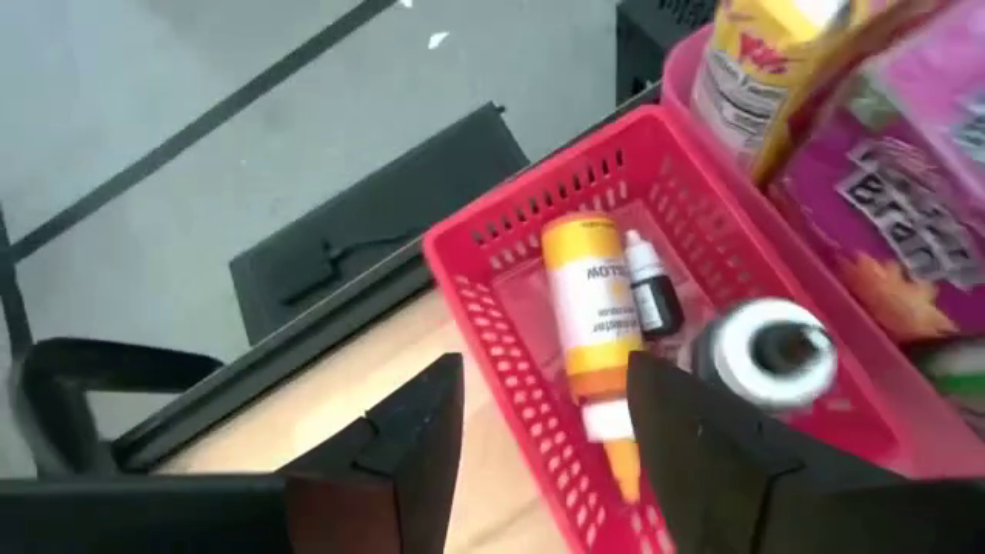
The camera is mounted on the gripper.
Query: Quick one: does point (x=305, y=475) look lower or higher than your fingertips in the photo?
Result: In the photo, point (x=305, y=475) appears lower than the fingertips.
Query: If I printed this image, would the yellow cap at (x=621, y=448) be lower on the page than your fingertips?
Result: Yep.
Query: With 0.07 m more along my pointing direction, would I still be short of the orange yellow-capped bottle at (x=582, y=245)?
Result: Yep.
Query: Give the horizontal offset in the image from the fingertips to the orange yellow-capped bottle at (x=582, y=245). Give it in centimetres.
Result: Maybe 2.5 cm right.
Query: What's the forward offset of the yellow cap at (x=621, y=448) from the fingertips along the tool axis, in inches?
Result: Around 2.6 in forward.
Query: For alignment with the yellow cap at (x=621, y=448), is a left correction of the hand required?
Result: Nope.
